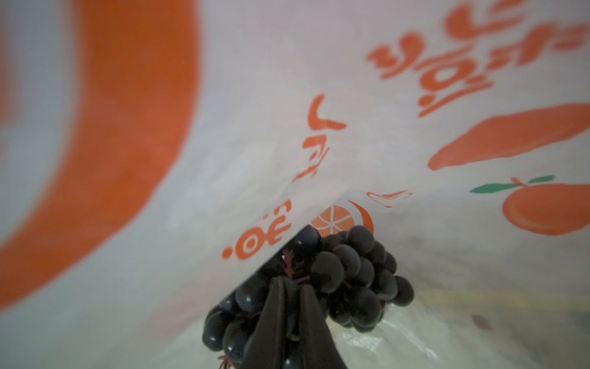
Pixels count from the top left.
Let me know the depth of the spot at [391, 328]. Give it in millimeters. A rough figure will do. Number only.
162

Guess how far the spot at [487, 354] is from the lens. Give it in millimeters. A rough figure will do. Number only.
132

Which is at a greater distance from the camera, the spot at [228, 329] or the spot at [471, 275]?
spot at [471, 275]

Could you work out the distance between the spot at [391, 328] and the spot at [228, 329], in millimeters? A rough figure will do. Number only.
133

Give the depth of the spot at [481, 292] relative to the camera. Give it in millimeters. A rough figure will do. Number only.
147

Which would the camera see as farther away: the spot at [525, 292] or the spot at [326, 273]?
spot at [525, 292]

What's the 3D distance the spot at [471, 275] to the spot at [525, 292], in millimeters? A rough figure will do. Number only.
27

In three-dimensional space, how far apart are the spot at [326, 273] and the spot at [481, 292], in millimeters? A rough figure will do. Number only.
132

